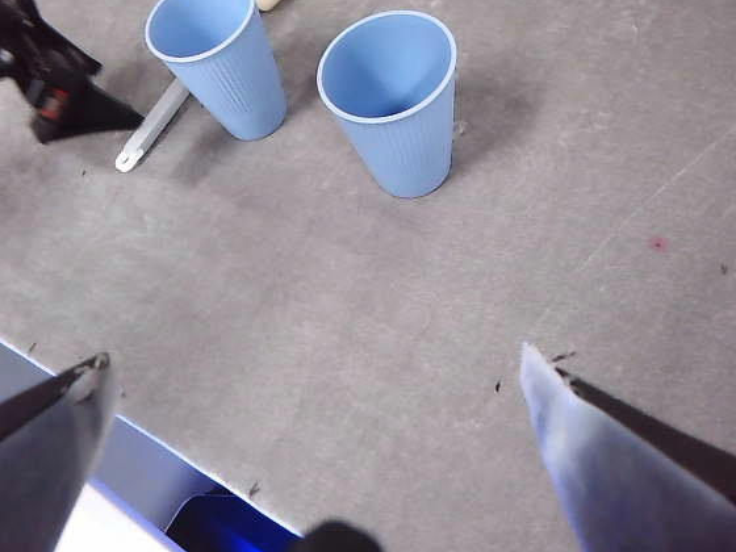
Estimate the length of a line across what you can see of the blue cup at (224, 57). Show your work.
Real size ≈ 6.9 cm
Endpoints: (191, 90), (260, 23)
Apparent size = √((260 − 191)² + (90 − 23)²) = 96 px
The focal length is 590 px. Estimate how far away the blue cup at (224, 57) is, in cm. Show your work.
Depth = focal length × real size / apparent size = 590 × 6.9 / 96 = 42.4 cm
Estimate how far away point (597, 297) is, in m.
0.36
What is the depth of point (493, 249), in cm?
39.7
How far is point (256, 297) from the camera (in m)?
0.43
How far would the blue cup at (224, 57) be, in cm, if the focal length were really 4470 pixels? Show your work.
Depth = focal length × real size / apparent size = 4470 × 6.9 / 96 = 321.3 cm
